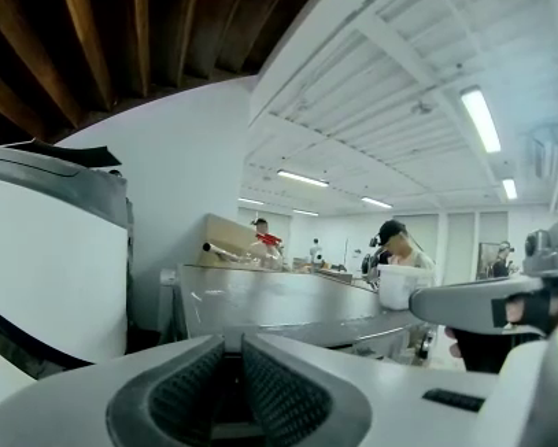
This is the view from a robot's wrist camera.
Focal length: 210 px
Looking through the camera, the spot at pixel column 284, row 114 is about 2.66 m away.
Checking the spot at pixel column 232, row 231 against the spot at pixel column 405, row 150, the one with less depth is the spot at pixel column 232, row 231.
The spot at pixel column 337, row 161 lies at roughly 3.97 m from the camera.
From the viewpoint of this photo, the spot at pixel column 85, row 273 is 0.24 m away.
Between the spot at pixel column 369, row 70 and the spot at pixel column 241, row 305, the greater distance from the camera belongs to the spot at pixel column 369, row 70.
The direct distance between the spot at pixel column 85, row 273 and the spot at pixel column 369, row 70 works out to 2.48 m.
